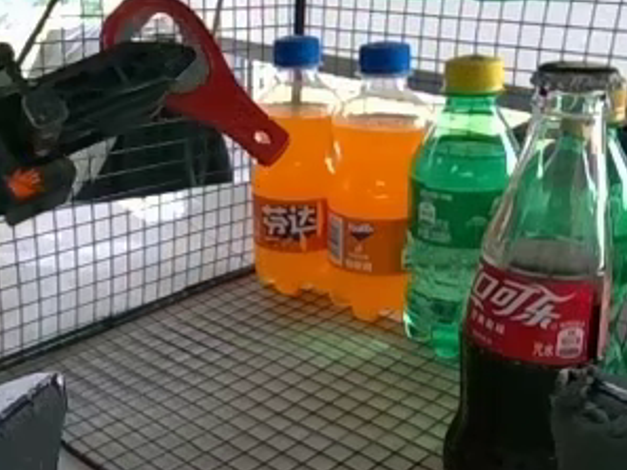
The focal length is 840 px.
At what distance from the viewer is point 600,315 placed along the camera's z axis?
31.8 cm

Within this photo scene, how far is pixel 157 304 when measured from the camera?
1.709ft

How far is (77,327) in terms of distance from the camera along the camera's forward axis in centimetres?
48.8

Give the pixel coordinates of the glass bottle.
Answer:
[535,304]

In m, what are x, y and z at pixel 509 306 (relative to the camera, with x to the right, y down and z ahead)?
(0.073, 0.027, 0.319)

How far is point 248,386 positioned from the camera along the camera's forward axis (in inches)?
17.11

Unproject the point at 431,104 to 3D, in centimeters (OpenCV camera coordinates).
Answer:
(6.5, -7.2, 48.6)

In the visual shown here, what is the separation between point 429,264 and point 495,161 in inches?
2.50

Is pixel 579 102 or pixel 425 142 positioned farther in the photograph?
pixel 425 142

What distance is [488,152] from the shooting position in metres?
0.434

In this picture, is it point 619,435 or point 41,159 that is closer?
point 619,435

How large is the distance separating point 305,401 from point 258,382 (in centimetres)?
3.1

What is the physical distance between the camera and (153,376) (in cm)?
44.0

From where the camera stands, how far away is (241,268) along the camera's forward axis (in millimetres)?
587

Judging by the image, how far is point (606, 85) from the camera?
12.06 inches

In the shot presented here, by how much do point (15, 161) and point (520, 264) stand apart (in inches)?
7.55

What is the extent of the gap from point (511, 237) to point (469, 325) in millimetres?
39

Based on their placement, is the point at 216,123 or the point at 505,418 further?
the point at 216,123

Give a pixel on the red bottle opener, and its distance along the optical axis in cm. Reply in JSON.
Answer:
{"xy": [197, 72], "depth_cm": 36.1}
